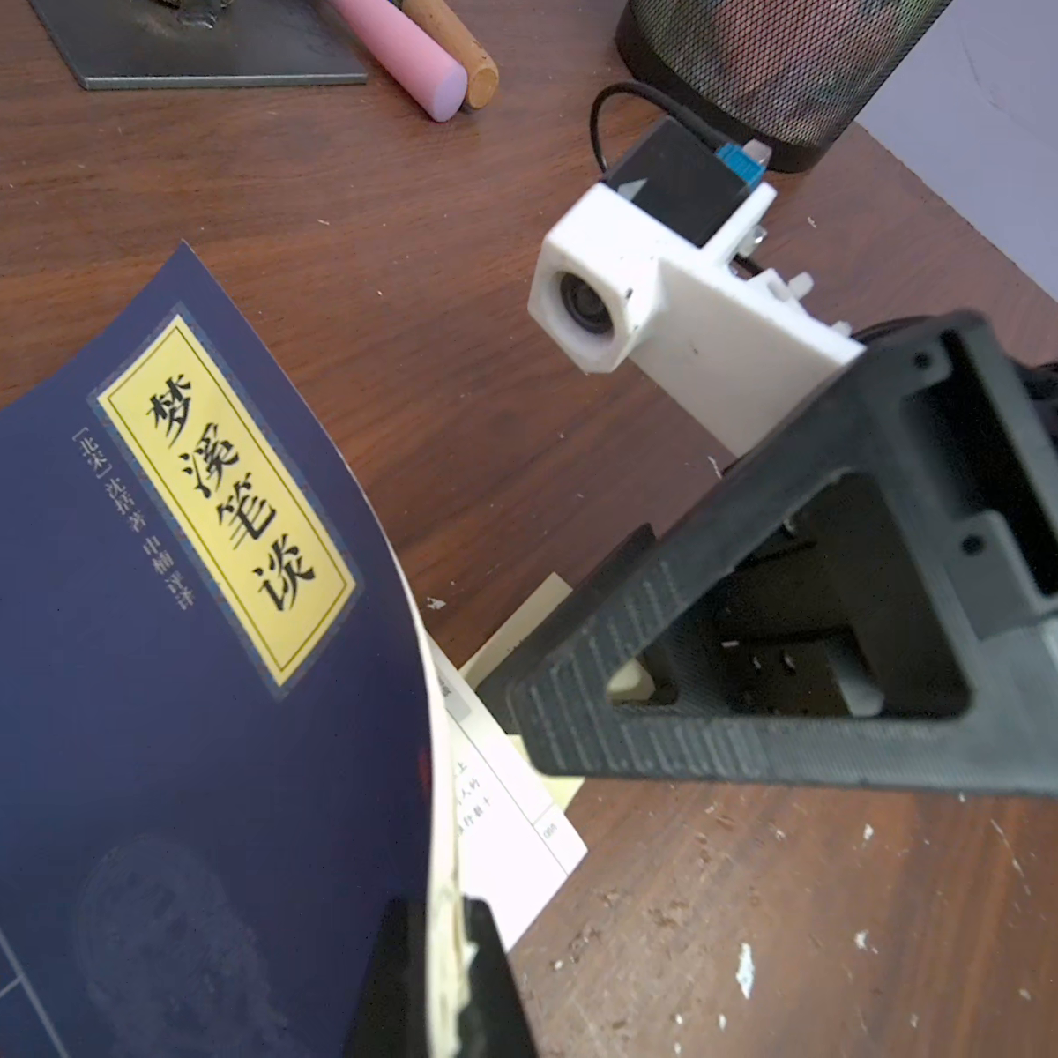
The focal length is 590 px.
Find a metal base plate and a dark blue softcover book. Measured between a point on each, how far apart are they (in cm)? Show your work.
Metal base plate: at (129, 41), depth ~ 26.3 cm
Dark blue softcover book: at (100, 619), depth ~ 14.6 cm
Difference in the image plane ~ 23.5 cm
Depth difference = 26.3 - 14.6 = 11.7 cm
Distance = sqrt(difference in the image plane**2 + depth difference**2) = sqrt(23.5**2 + 11.7**2) = 26.3 cm
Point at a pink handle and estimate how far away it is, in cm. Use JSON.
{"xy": [422, 68], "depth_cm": 30.4}
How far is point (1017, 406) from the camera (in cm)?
8.8
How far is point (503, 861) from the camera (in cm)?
16.7
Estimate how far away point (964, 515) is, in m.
0.09
